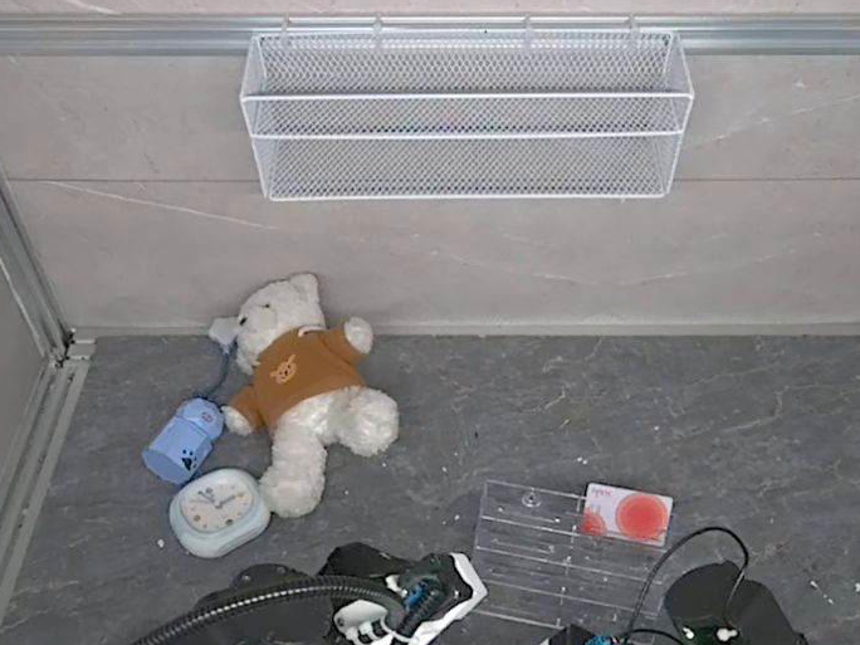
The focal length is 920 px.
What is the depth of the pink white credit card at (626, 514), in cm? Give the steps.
True size ≈ 9.1 cm
Endpoints: (581, 506), (670, 521)
Size in the image = √((670 − 581)² + (521 − 506)²) = 90 px
Distance = focal length × true size / size in the image = 920 × 9.1 / 90 = 93.0 cm
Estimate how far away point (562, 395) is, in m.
1.171
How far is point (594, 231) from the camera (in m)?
1.146
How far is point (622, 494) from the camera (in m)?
0.932
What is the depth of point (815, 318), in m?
1.263
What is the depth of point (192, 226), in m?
1.133
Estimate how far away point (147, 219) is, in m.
1.125
